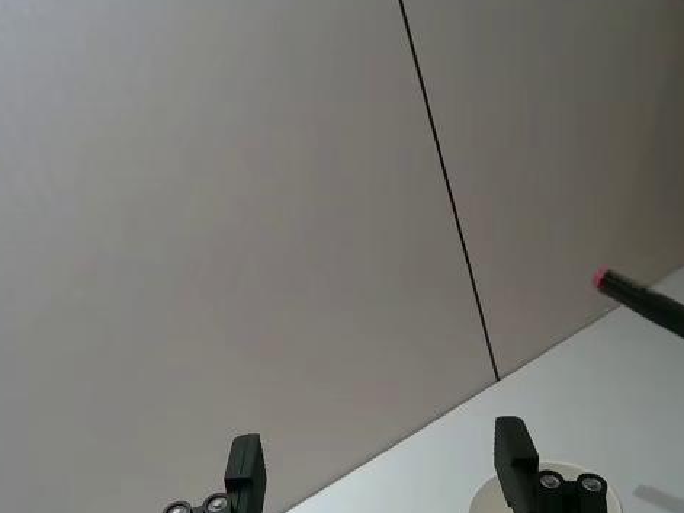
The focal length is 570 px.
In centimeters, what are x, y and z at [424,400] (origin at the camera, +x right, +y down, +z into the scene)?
(8.9, 15.4, 61.1)

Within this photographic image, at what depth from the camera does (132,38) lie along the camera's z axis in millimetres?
452

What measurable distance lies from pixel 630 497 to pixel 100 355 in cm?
44.3

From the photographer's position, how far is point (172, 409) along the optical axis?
498 mm

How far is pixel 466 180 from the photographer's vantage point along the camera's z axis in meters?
0.599

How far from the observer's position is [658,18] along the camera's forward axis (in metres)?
0.679

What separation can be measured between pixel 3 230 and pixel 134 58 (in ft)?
0.540

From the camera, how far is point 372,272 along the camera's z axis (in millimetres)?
566

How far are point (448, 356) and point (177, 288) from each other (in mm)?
296

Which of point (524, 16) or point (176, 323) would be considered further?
point (524, 16)

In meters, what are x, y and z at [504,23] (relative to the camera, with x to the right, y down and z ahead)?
(0.171, -0.244, 0.593)

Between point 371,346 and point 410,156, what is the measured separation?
194mm

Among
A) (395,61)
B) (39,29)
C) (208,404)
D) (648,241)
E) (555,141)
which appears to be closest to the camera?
(39,29)

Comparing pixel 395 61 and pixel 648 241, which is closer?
pixel 395 61

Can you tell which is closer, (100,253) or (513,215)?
(100,253)

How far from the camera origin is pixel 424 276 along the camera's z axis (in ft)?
1.942

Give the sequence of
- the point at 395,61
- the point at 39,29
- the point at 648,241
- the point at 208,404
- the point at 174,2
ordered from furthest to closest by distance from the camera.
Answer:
the point at 648,241
the point at 395,61
the point at 208,404
the point at 174,2
the point at 39,29

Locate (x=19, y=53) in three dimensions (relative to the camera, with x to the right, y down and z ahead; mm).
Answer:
(-236, -149, 421)

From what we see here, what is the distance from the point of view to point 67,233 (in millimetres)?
449

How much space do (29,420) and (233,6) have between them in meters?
0.373

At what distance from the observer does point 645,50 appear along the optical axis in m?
0.678

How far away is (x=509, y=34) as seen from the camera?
1.957ft

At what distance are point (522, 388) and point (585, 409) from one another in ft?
0.252
